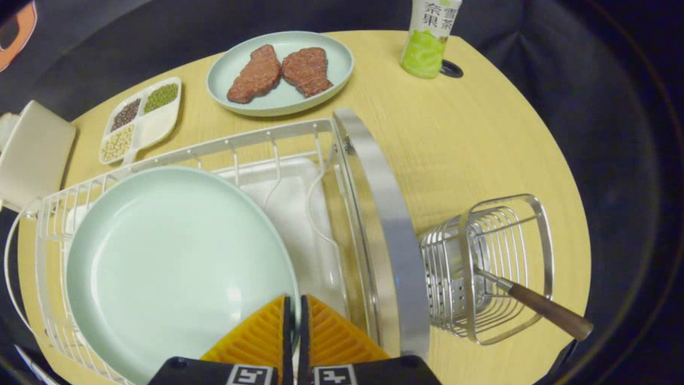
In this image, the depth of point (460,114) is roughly 29.6 cm.
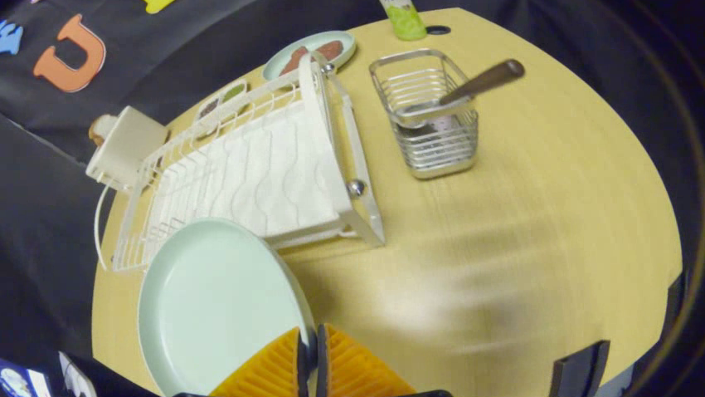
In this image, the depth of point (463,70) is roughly 31.7 cm.
